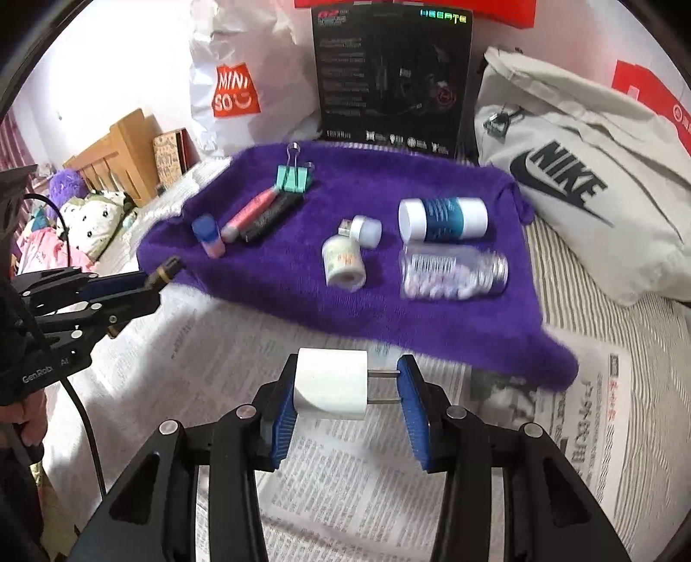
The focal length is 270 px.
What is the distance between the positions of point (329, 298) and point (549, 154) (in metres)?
0.276

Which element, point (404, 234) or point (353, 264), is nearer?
point (353, 264)

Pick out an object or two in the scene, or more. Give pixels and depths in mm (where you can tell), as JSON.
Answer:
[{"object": "teal binder clip", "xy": [295, 176], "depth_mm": 276}, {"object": "black pen", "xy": [270, 218], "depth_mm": 242}, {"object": "white USB stick", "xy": [363, 229], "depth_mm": 210}, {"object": "blue-pink eraser", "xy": [207, 236], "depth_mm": 205}, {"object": "small jar", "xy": [344, 264], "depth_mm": 180}, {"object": "clear pill bottle", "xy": [454, 273]}]

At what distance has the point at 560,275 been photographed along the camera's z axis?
0.207 m

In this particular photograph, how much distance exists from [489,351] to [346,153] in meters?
0.264

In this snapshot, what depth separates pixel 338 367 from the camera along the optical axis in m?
0.100

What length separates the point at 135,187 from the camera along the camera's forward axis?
0.638 meters

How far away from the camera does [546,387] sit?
0.142m

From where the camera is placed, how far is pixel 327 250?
7.58 inches

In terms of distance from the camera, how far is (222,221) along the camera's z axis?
265mm

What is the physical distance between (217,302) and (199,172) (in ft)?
0.994

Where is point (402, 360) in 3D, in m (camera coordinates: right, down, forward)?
(0.023, 0.030, 0.115)

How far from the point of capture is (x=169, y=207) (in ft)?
1.014

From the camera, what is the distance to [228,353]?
7.05 inches

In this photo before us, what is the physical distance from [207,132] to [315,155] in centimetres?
22.9

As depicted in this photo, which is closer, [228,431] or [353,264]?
[228,431]

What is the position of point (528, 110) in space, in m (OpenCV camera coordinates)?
(0.217, -0.225, 0.211)

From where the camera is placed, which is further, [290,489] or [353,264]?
[353,264]
